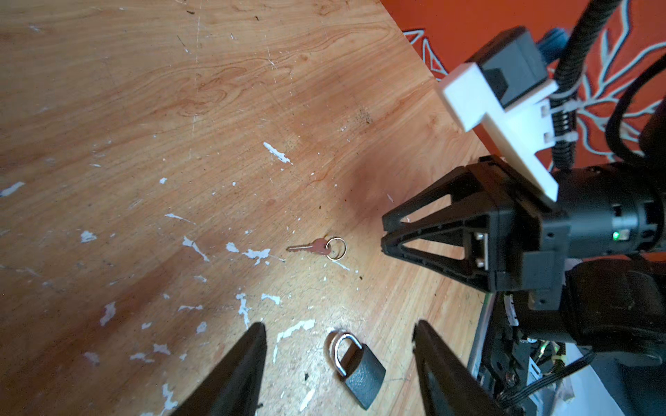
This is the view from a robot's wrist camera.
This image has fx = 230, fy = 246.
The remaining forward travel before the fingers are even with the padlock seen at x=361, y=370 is 4.7 centimeters.
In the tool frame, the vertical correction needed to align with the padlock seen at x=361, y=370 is 10.9 centimeters down.
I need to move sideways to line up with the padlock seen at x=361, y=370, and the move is 2.0 centimeters to the right.
